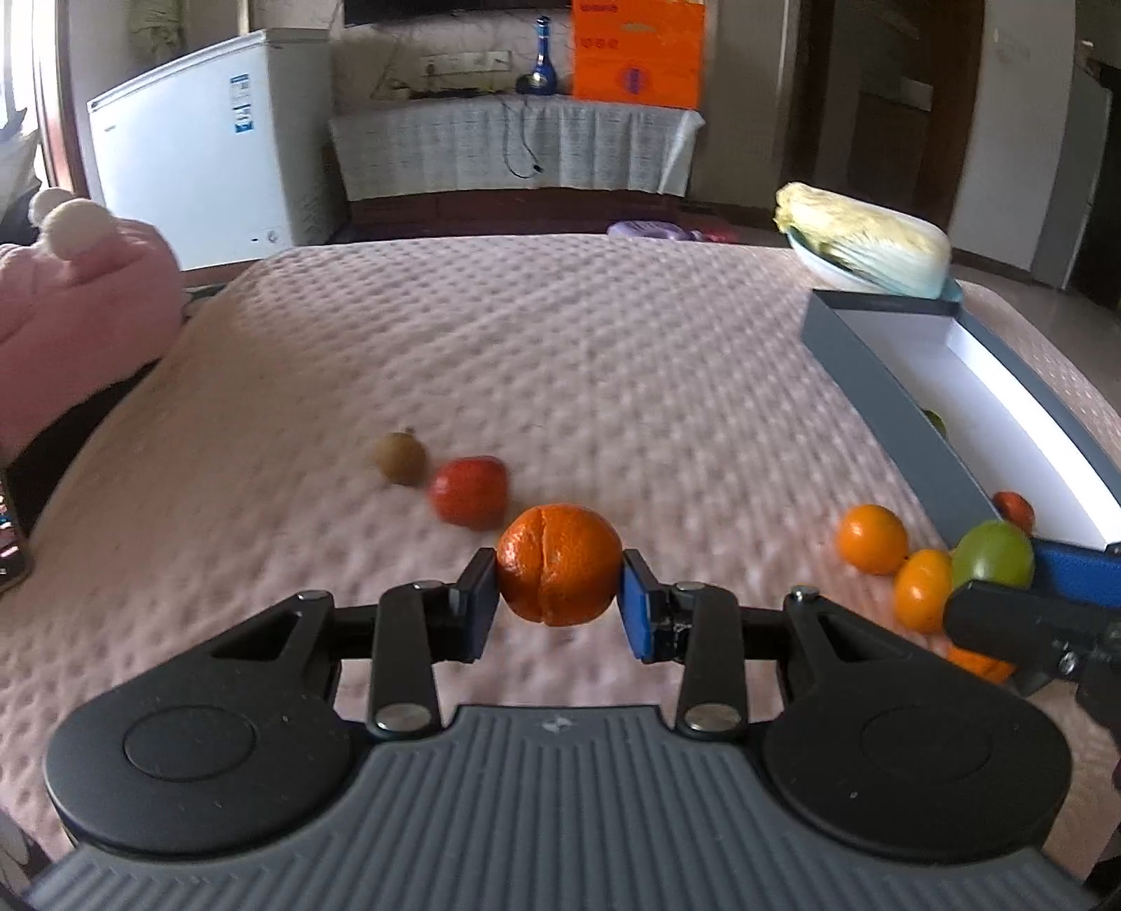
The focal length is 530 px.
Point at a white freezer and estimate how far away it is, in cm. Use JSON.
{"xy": [203, 146], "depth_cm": 119.8}
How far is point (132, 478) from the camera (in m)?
0.237
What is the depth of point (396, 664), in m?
0.071
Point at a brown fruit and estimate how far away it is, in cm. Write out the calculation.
Position in the image: (399, 457)
Edge pixels: (387, 434), (419, 487)
Size in the image = sqrt((419 - 387)^2 + (487 - 434)^2) = 62 px
True size: about 3.0 cm
Depth = focal length * true size / size in the image = 530 * 3.0 / 62 = 25.6 cm
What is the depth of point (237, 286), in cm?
42.1
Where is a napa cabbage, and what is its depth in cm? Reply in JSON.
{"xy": [866, 240], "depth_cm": 42.2}
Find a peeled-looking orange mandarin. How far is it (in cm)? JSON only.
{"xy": [558, 562], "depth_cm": 13.5}
